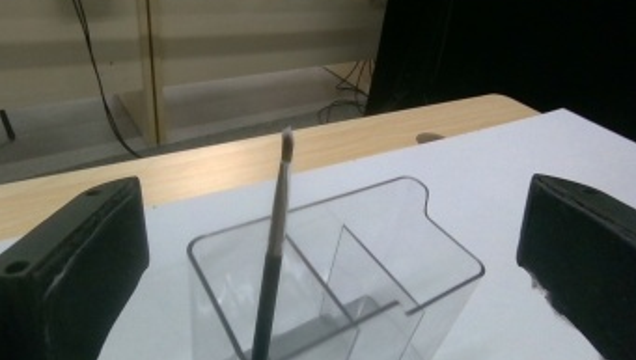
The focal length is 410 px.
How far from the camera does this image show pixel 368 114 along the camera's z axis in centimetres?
160.2

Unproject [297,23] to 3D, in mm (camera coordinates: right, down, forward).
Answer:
(-84, -628, 1597)

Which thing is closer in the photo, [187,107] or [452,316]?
[452,316]

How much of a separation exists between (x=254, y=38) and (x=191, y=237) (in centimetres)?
136.7

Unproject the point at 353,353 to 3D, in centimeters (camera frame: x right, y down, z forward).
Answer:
(1.3, 6.6, 15.6)

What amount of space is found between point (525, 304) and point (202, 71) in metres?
1.395

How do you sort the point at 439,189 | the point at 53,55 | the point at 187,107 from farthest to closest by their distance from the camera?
the point at 187,107 → the point at 53,55 → the point at 439,189

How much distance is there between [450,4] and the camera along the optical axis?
1383mm

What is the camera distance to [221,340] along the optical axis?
0.138 metres

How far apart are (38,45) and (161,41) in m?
0.365

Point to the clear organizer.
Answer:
(344, 286)

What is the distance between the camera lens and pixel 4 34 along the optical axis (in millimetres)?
1031

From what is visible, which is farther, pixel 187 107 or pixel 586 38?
pixel 187 107

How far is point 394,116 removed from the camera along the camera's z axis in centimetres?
56.1

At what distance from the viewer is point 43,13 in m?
1.058

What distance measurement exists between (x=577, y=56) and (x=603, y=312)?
121.8 cm

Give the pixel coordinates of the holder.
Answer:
(355, 308)

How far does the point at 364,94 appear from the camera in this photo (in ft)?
6.988

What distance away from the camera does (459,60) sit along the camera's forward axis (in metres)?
1.420
